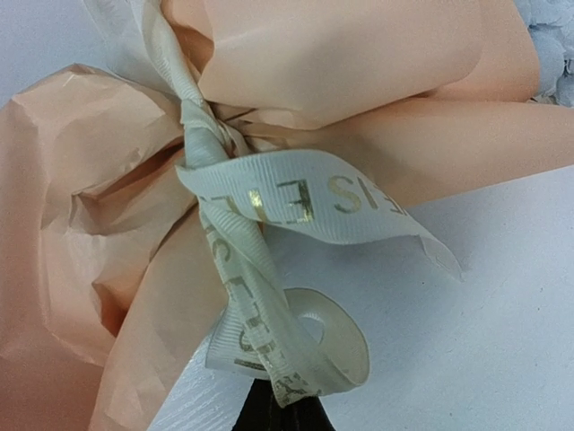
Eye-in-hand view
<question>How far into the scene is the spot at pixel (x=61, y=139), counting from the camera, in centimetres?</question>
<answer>The spot at pixel (x=61, y=139) sits about 7.3 centimetres away.</answer>
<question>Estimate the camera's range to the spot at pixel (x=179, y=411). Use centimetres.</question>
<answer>12.6 centimetres, roughly.</answer>
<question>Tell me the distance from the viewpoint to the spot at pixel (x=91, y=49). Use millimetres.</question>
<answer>135 millimetres from the camera.</answer>
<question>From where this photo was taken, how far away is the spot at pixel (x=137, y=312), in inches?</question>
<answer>2.7 inches or so.</answer>
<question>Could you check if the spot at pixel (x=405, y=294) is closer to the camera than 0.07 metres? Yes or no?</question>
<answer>No</answer>
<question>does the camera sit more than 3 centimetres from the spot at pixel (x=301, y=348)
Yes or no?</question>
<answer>Yes</answer>
